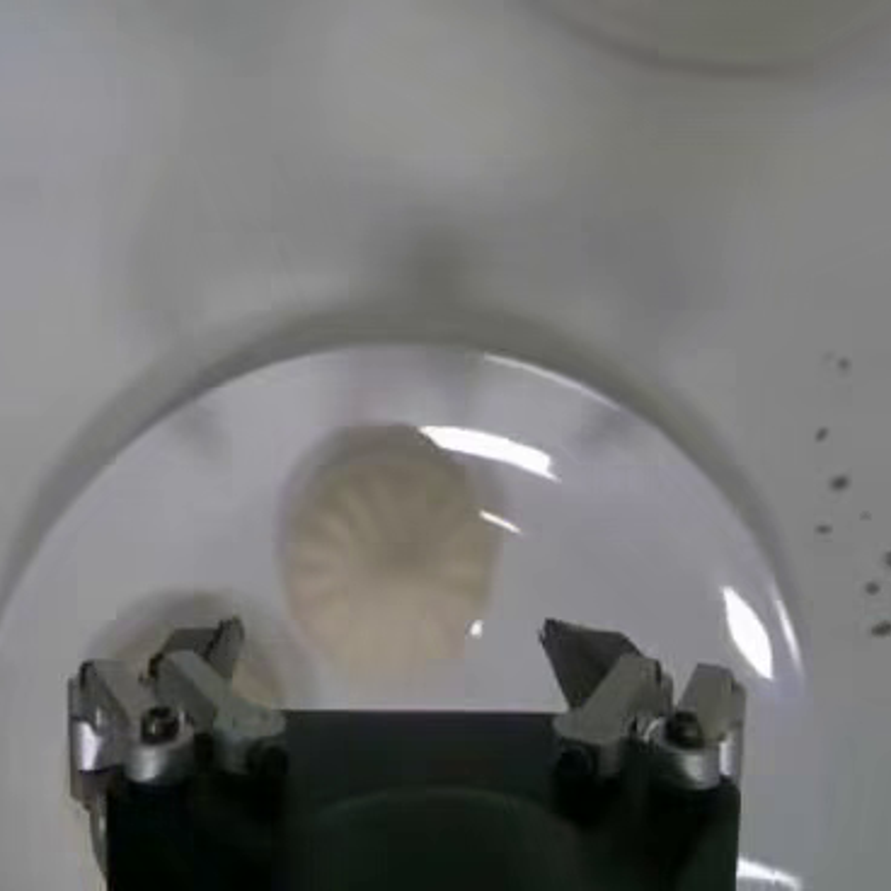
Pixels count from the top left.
<question>Would you mind estimating how wide the pleated bun at (391, 545) is in mm?</question>
<answer>around 88 mm</answer>
<question>Camera distance of the pleated bun at (391, 545) in mm?</question>
<answer>around 308 mm</answer>
